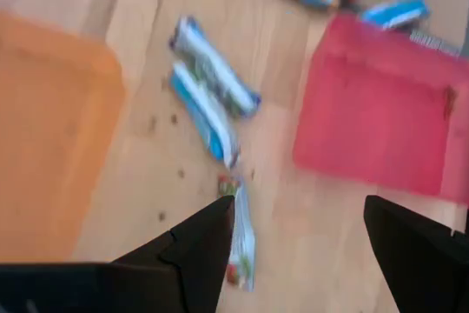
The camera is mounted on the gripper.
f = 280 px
Give the distance from the end effector fingertips to the shallow pink plastic bin near (399,112). I need it in mm.
Answer: Approx. 355 millimeters
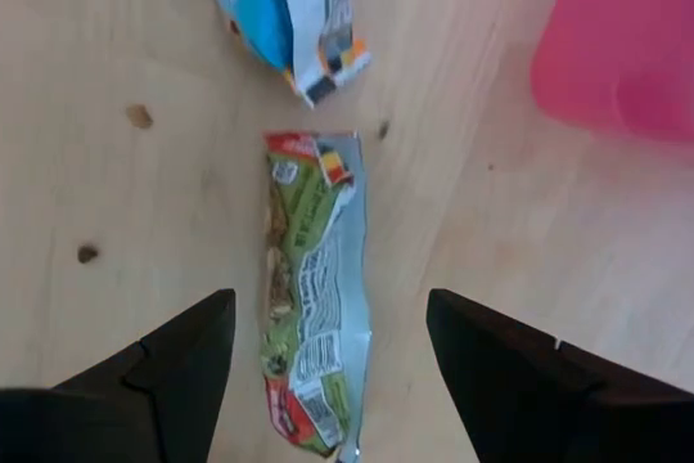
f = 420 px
Give the distance from the end effector fingertips to the shallow pink plastic bin near (617,62). I need it in mm.
Answer: Approx. 101 millimeters
